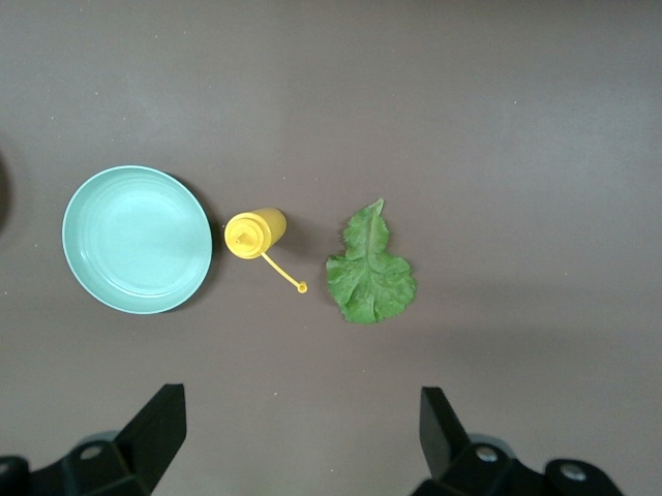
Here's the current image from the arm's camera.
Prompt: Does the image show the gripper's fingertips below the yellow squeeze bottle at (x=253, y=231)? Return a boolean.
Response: True.

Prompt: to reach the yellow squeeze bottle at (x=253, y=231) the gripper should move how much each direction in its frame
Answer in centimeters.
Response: Left: 6.5 centimeters, then up: 5.0 centimeters, then forward: 23.9 centimeters.

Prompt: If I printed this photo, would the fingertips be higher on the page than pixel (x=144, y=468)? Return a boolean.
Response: True.

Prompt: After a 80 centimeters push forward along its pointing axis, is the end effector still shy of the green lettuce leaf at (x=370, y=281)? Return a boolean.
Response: False

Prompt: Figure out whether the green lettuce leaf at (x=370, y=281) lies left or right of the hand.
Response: Right.

